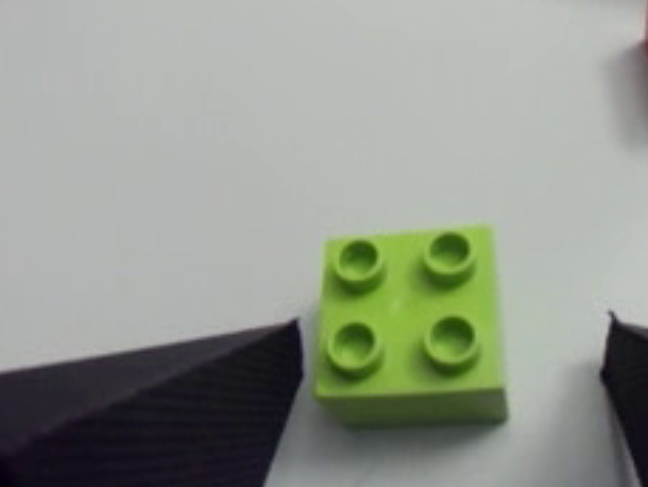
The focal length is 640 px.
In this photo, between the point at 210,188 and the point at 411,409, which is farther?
the point at 210,188

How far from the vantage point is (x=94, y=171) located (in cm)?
18.2

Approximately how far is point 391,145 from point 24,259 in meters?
0.109

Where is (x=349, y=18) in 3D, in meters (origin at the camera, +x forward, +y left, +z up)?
(0.186, -0.006, 0.068)

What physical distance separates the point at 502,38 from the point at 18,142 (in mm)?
161

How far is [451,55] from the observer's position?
166mm

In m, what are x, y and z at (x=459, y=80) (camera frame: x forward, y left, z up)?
(0.160, -0.035, 0.042)

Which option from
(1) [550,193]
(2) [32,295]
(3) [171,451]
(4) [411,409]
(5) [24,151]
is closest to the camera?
(3) [171,451]

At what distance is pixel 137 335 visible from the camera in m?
0.146

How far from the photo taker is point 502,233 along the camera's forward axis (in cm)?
13.3

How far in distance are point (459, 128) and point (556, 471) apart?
0.084 m

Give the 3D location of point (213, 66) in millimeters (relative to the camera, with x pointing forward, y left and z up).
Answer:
(192, 35, 53)

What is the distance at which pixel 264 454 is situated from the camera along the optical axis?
0.106 meters

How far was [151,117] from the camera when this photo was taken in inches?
7.36

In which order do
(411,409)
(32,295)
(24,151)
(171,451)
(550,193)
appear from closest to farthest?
1. (171,451)
2. (411,409)
3. (550,193)
4. (32,295)
5. (24,151)

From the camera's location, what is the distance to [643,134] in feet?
0.443

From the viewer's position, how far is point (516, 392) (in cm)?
11.4

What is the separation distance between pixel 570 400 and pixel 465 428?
20 millimetres

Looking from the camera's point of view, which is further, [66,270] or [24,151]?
[24,151]

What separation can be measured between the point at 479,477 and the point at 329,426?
30 millimetres

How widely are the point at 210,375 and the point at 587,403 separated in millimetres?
67

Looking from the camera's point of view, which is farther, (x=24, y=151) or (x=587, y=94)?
(x=24, y=151)

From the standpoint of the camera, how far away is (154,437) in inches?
2.91
